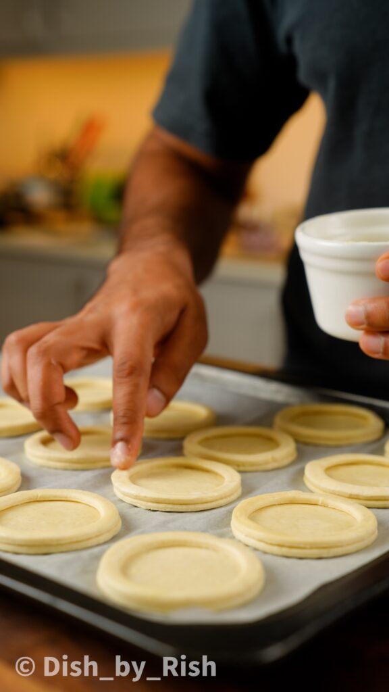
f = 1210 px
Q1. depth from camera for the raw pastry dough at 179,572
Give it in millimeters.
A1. 624 millimeters

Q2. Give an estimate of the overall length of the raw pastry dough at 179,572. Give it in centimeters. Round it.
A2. 8 centimeters

